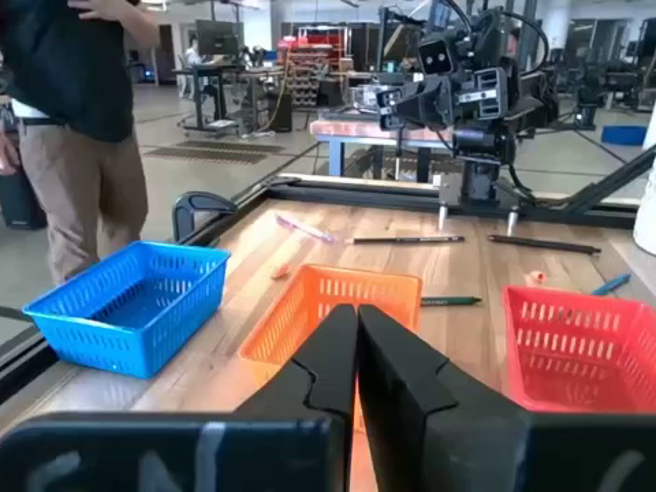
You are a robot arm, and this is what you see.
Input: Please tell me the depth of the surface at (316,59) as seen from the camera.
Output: Around 472.7 cm.
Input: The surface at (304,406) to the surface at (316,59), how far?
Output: Around 508.4 cm.
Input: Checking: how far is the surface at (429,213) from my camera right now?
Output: Around 73.1 cm.
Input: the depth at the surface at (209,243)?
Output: Around 60.7 cm.
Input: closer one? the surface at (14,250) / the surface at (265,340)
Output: The surface at (265,340).
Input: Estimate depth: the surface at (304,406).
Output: Around 5.9 cm.
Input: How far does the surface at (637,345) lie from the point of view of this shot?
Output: Around 35.4 cm.
